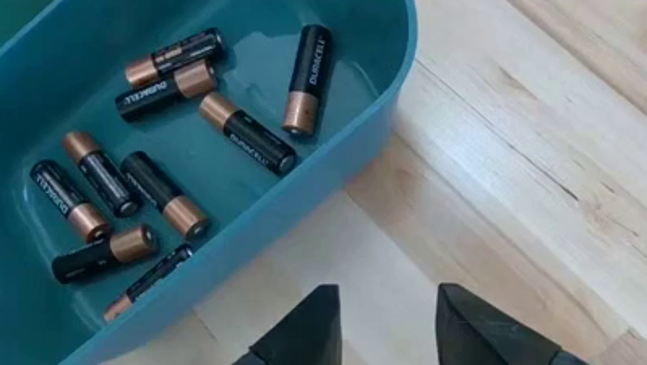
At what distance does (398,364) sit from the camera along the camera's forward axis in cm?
21.5

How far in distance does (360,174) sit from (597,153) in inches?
3.89

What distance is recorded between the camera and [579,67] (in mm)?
227

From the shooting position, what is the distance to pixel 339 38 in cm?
24.7

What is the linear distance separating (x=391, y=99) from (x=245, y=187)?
10.3cm

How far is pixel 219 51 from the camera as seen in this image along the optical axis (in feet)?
0.84

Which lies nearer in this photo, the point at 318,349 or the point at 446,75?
the point at 318,349

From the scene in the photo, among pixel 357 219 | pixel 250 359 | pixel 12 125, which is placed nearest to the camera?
pixel 250 359

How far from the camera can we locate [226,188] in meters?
0.24

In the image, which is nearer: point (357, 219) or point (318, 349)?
point (318, 349)

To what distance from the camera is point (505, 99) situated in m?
0.23

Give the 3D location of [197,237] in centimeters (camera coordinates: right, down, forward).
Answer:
(-5.7, 2.5, 23.9)

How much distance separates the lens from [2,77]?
9.31 inches

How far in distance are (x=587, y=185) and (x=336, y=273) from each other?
11.1 centimetres

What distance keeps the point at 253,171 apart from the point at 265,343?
0.17 metres

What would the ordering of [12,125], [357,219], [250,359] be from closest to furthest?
[250,359], [357,219], [12,125]

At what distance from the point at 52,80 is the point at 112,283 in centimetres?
9.9

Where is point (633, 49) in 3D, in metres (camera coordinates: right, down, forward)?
(0.131, -0.056, 0.224)

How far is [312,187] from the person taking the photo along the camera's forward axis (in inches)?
7.35

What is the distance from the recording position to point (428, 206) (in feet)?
0.74

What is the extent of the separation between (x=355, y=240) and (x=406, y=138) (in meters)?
0.05

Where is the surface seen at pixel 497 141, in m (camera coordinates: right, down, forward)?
(0.074, -0.017, 0.227)
